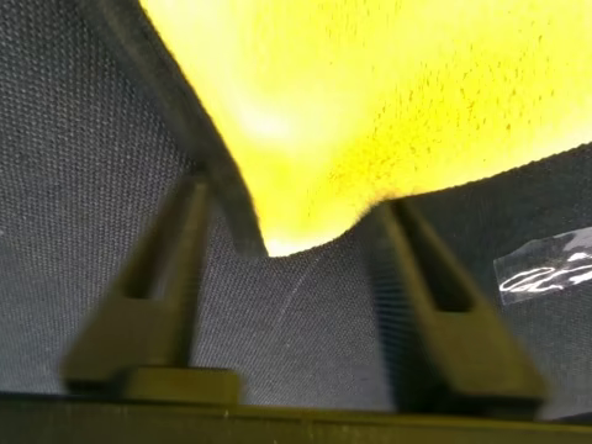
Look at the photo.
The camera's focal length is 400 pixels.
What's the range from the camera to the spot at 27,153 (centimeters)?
Its depth is about 11.6 cm.

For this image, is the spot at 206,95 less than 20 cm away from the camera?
yes

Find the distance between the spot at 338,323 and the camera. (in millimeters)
Maybe 180 mm.

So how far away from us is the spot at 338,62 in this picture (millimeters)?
About 105 mm from the camera.

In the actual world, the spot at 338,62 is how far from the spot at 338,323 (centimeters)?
Approximately 11.5 cm.

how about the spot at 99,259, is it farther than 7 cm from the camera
yes

